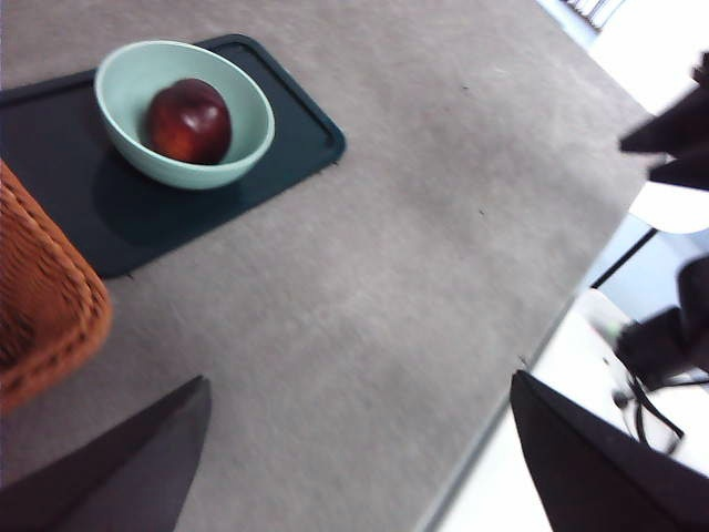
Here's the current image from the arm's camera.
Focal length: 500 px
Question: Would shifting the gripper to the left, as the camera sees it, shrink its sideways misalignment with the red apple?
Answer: Yes

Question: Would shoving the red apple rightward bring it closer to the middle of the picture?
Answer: Yes

